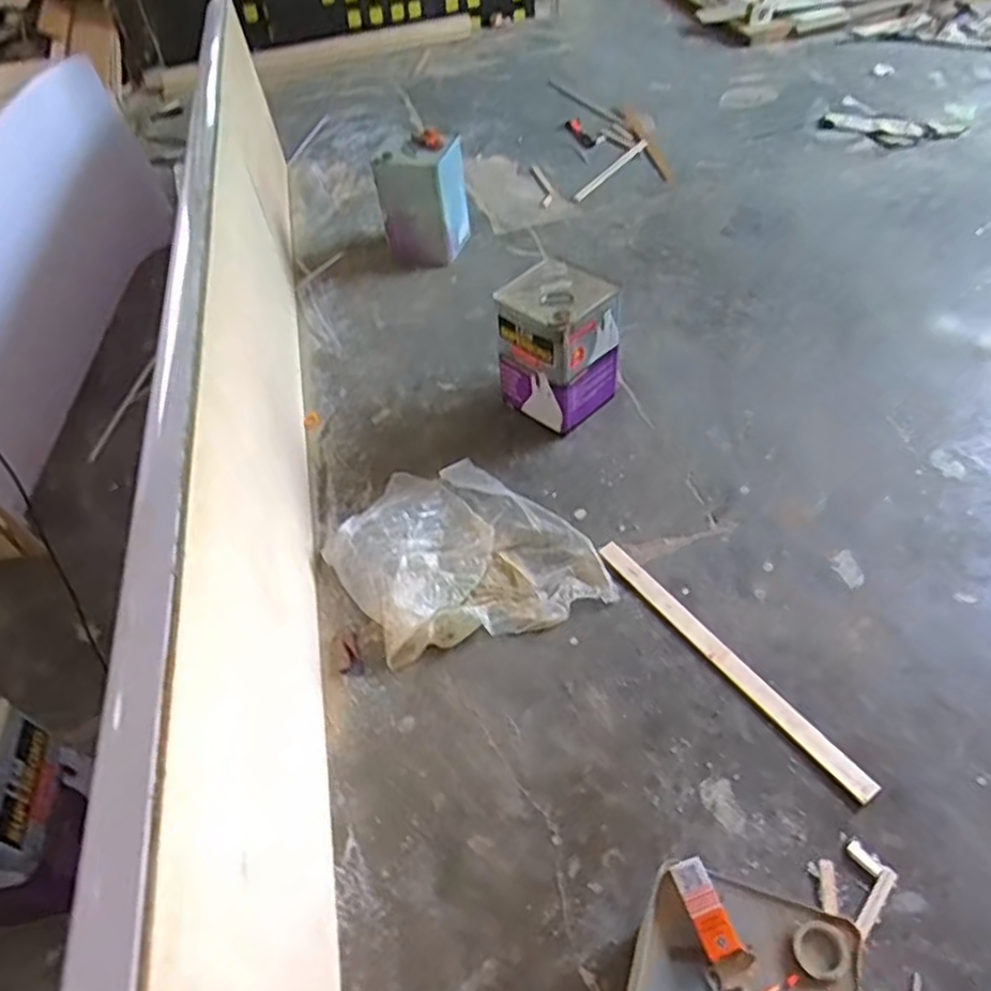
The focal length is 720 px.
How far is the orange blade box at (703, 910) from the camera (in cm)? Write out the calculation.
Opposite edges: (680, 860), (729, 957)
Physical size ≈ 12.9 cm
Size in the image = √((729 - 680)² + (957 - 860)²) = 109 px
Distance = focal length · physical size / size in the image = 720 · 12.9 / 109 = 85.2 cm
